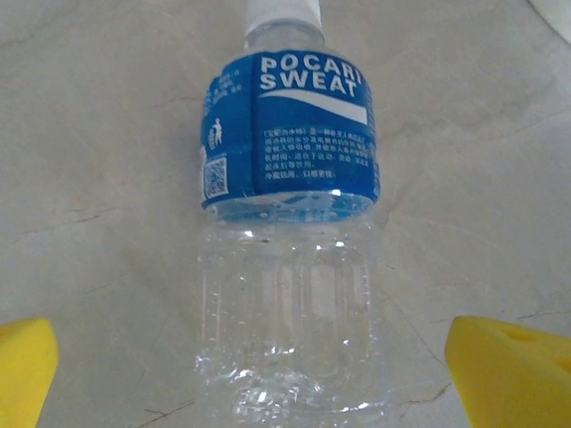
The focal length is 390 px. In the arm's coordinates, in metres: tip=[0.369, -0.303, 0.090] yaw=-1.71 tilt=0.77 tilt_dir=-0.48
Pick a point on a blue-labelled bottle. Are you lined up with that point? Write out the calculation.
Blue-labelled bottle: pixel (288, 150)
Where the gripper would land if lowered vertically: (198, 322)
Error right in the image: about 0.013 m
Error up in the image: about 0.050 m
Image right, in the arm's axes = (cos(yaw), sin(yaw)) = (cos(-1.71), sin(-1.71)) = (-0.139, -0.990)
Image up, in the arm's axes = (-sin(yaw), cos(yaw)) = (0.990, -0.139)
Move = error right * image right + error up * image up = 0.013 * (-0.139, -0.990) + 0.050 * (0.990, -0.139) = (0.048, -0.020) m
New position = tip + move = (0.369, -0.303) + (0.048, -0.020) = (0.417, -0.323) m
Distance to move = sqrt(0.048^2 + (-0.020)^2) = 0.052 m
Lined up (within 0.02 m)? 0.052 >= 0.02, so no
